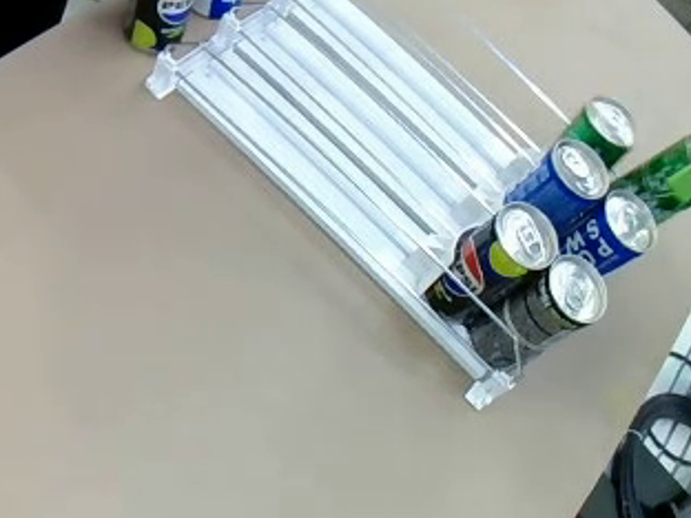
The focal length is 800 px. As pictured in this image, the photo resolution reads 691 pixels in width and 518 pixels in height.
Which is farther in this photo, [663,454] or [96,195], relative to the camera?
[663,454]

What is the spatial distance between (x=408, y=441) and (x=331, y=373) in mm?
79

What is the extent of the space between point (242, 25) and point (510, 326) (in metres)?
0.347

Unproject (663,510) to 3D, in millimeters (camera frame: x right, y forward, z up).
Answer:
(367, 833, -274)

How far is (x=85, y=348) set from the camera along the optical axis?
0.527m

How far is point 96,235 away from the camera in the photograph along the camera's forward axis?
0.566 metres

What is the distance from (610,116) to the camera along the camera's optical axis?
629 millimetres

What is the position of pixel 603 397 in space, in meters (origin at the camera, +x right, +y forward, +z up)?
(0.234, 0.690, -0.119)

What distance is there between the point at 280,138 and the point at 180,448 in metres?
0.271

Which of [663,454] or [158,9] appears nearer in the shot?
[158,9]

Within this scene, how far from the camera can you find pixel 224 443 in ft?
1.765

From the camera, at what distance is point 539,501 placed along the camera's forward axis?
2.028 feet

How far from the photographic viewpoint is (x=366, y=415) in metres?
0.590

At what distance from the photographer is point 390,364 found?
0.617m

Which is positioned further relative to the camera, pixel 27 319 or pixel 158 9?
pixel 158 9

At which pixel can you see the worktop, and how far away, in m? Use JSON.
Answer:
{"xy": [12, 377], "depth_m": 0.499}

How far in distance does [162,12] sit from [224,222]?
179mm

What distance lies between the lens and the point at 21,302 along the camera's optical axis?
52.2 cm
